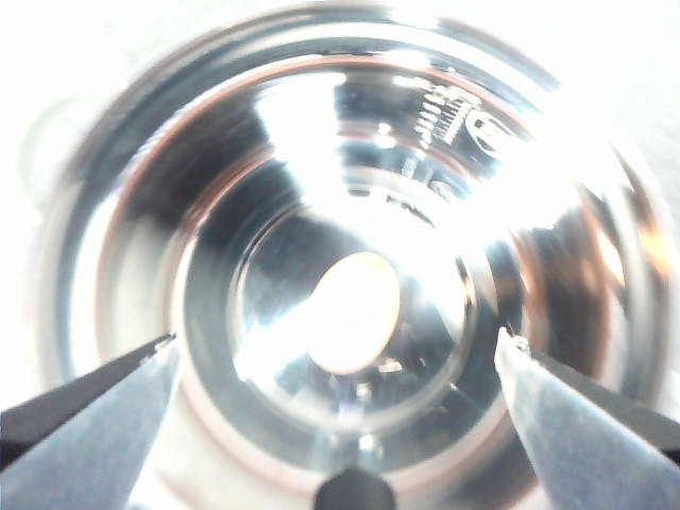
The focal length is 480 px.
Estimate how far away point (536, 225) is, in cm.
21.7
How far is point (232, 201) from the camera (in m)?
0.25
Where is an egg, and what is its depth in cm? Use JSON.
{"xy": [356, 311], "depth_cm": 28.0}
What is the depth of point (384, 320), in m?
0.28
